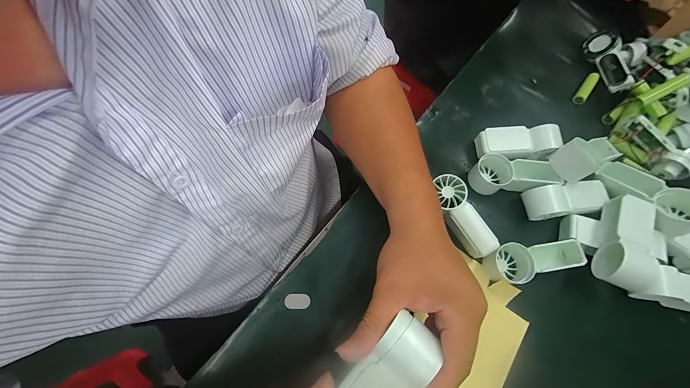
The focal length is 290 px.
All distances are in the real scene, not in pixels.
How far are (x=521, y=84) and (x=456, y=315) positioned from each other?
0.373 m

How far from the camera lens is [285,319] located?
0.972ft

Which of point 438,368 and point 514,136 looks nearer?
point 438,368

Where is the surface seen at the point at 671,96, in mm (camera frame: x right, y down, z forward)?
(384, -114, 342)

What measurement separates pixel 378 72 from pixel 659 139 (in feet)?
1.114

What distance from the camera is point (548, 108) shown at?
39.6cm

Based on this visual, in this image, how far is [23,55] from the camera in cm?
12.5

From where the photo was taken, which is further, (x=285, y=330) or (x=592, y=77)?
(x=592, y=77)

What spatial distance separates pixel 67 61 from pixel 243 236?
0.194 meters

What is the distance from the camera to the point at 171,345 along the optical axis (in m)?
0.482

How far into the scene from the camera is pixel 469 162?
0.367 m

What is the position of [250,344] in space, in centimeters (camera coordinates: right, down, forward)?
(-9.4, 15.0, 29.0)

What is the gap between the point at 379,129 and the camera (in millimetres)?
278

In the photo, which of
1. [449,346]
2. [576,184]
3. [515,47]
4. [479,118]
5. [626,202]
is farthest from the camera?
[515,47]

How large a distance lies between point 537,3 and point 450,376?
54.8cm

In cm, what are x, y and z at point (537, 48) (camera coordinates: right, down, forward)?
(27.7, -21.0, 41.8)

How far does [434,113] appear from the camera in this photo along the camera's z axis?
380 millimetres

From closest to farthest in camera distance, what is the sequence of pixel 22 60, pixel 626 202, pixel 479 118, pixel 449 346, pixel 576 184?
pixel 22 60 → pixel 449 346 → pixel 626 202 → pixel 576 184 → pixel 479 118

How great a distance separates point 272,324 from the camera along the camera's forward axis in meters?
0.295

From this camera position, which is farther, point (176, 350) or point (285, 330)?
point (176, 350)

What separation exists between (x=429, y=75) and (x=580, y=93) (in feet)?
0.931

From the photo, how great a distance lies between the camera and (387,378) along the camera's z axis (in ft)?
0.640

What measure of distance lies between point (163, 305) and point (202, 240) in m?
0.080
